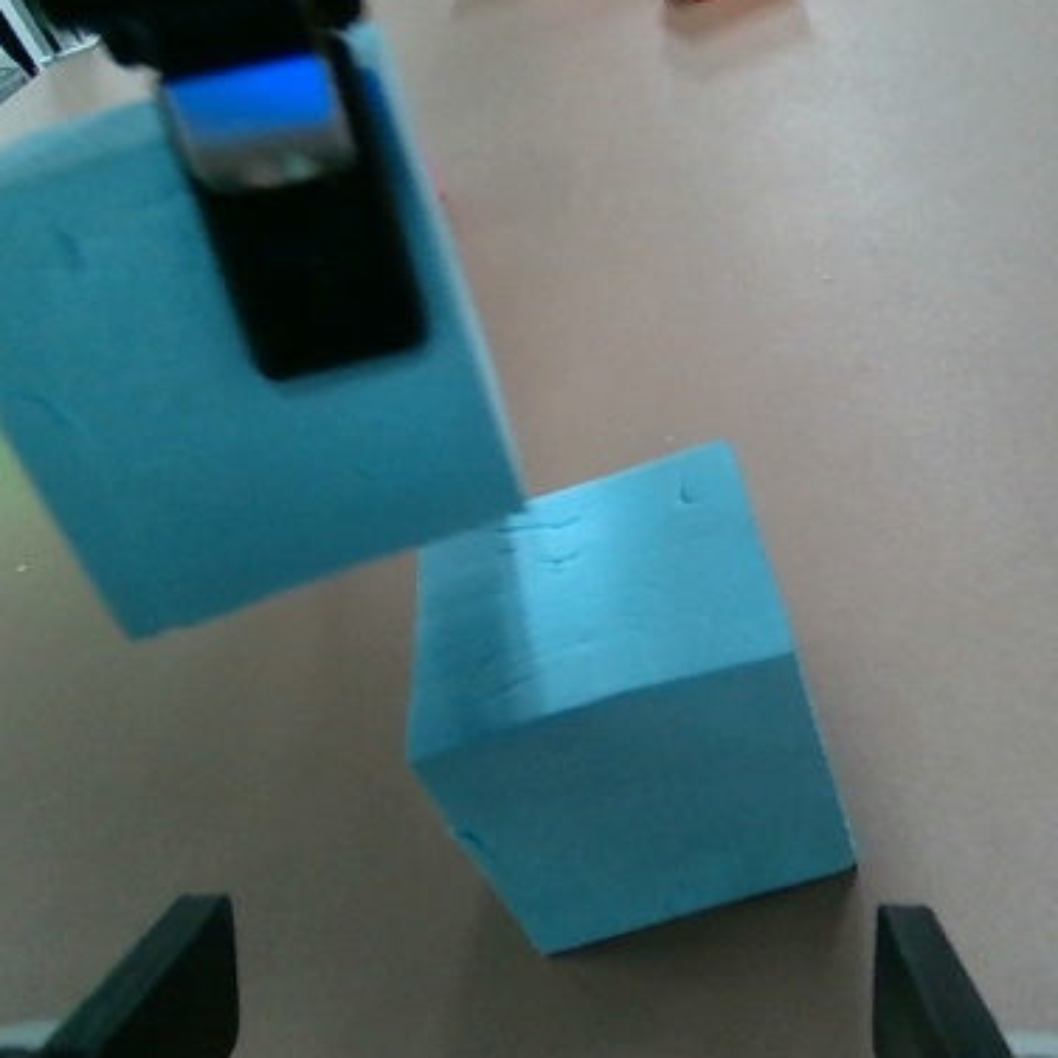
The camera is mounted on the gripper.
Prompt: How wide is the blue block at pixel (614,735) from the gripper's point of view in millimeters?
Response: roughly 60mm

